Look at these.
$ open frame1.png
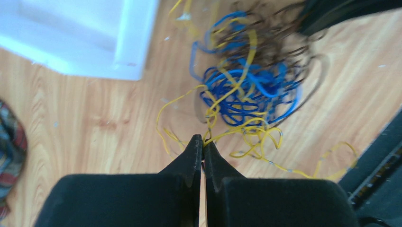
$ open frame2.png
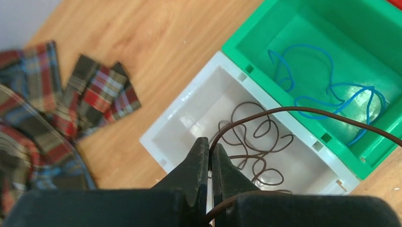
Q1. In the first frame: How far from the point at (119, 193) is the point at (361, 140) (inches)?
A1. 9.8

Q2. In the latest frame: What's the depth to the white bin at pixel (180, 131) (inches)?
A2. 11.9

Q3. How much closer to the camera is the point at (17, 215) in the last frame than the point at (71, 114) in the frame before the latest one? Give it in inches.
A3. 9.4

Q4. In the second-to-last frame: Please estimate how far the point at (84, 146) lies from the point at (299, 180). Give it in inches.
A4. 12.4

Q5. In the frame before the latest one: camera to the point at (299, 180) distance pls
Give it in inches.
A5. 1.3

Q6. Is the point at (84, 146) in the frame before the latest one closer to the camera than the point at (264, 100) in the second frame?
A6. No.

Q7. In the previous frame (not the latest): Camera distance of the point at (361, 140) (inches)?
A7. 8.2

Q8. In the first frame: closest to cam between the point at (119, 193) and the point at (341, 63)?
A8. point at (119, 193)

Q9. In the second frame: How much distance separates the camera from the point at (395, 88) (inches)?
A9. 10.7

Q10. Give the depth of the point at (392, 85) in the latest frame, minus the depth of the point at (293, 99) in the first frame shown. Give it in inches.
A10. 2.6

